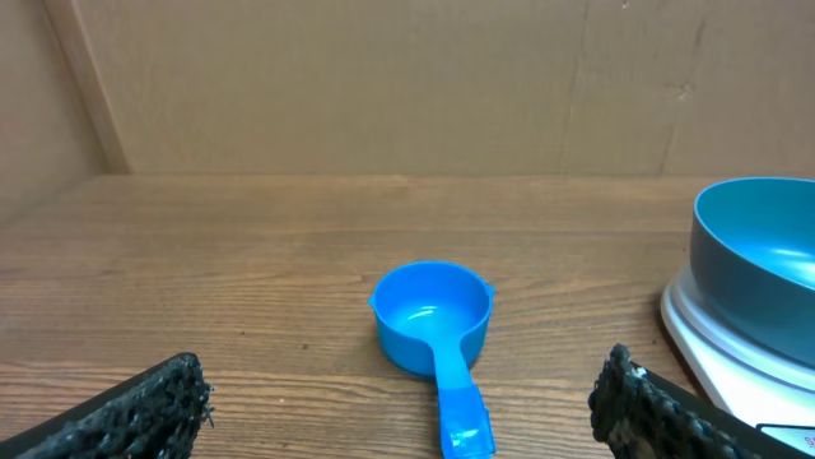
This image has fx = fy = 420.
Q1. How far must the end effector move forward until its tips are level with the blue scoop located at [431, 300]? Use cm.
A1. 21.7cm.

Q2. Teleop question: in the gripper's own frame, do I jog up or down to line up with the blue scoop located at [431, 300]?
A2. Down.

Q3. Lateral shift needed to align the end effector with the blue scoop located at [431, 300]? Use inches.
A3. Right: 0.7in.

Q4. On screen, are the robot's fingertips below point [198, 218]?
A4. Yes.

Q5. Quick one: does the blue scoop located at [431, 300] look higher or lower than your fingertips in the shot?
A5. Higher.

